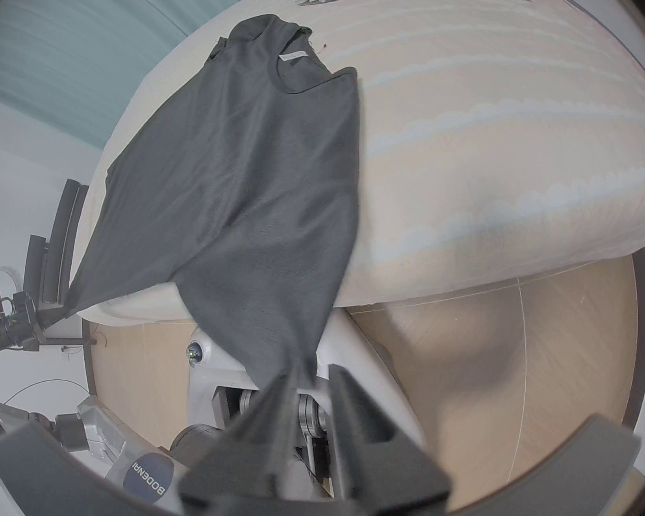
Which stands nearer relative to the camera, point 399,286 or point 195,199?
point 399,286

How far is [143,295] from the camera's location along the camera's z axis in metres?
0.217

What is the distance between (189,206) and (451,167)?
235 millimetres

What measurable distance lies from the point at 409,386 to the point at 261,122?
59.3 centimetres

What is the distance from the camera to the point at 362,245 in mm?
135

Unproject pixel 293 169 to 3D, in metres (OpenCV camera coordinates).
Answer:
(-0.022, -0.068, 0.150)

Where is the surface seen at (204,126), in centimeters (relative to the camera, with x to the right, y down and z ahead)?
(-15.1, -17.4, 21.3)

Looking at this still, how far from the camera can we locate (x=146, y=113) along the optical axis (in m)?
0.386

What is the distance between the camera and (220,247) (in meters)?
0.160

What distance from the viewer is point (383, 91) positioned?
0.145 m

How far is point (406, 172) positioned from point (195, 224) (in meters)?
0.186

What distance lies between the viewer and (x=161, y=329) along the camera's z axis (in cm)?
78.0

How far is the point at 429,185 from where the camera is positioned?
0.400ft

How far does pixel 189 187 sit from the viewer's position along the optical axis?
19.2 cm

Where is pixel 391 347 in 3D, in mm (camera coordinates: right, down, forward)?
(173, 218, 467)

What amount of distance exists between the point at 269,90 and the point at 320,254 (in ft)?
0.660

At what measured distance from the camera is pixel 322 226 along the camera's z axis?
14.0 centimetres

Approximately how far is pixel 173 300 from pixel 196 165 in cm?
16.1

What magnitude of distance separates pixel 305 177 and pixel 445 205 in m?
0.099

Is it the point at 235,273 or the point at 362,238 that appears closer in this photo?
the point at 362,238

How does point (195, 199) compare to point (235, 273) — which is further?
point (195, 199)

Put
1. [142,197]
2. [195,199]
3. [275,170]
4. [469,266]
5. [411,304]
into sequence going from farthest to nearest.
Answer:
1. [411,304]
2. [142,197]
3. [195,199]
4. [275,170]
5. [469,266]

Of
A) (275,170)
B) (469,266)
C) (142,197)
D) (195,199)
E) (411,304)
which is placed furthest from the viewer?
(411,304)
